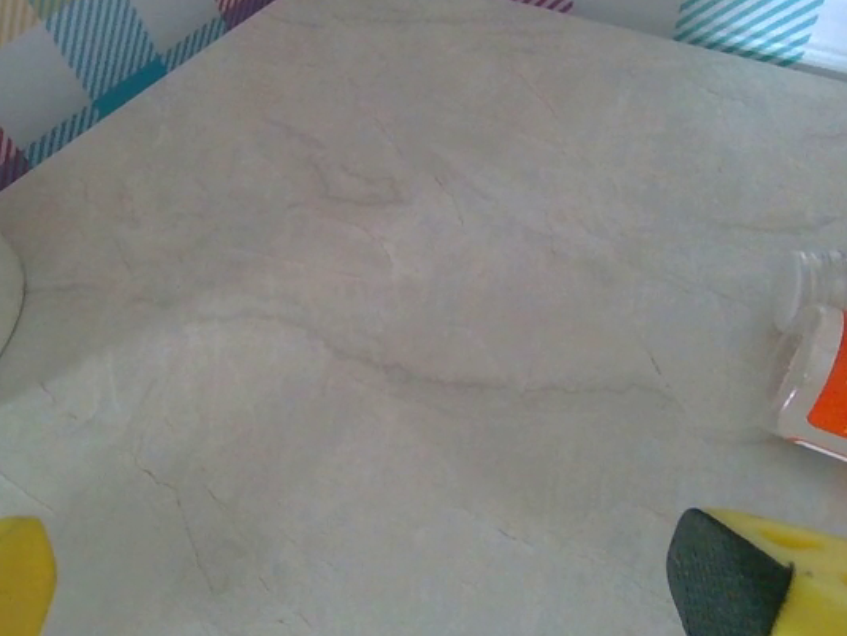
Query: Along the gripper's pointing direction, would the orange label at [833, 384] lie beyond a 5.7 cm advance? Yes or no?
Result: Yes
Query: Tell me which way, left or right, the TCP should go for the orange label at [833, 384].
Result: I'd say right.
